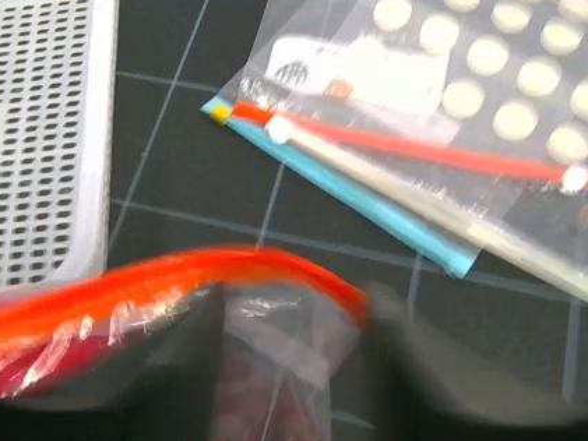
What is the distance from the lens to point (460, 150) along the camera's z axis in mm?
391

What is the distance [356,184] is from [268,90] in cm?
10.2

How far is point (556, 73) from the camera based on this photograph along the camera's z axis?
40.8 centimetres

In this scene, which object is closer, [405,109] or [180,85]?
[405,109]

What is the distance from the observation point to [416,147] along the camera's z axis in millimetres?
394

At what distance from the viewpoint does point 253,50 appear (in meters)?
0.44

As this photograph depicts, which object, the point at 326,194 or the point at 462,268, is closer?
the point at 462,268

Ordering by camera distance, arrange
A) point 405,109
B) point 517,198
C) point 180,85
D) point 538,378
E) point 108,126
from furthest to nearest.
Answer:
point 180,85
point 405,109
point 517,198
point 538,378
point 108,126

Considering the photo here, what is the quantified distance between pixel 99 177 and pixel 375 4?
0.895 ft

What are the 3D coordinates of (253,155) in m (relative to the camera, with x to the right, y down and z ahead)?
(-0.030, -0.048, 0.408)

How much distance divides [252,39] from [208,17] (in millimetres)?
45

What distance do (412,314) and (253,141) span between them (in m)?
0.17

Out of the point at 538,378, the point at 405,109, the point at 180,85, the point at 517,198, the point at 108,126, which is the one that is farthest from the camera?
the point at 180,85

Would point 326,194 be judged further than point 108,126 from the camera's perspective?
Yes

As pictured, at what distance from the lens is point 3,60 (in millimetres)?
454

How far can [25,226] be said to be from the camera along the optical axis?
392 mm

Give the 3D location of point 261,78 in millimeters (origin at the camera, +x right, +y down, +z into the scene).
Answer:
(-25, -109, 424)

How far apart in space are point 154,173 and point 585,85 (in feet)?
1.07

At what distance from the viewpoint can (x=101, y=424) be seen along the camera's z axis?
4.3 cm

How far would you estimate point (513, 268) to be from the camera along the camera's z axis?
1.185ft

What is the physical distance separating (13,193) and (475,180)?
1.099ft

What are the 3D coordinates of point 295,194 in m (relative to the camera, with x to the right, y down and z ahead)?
(0.001, -0.018, 0.394)

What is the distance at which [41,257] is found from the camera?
381mm
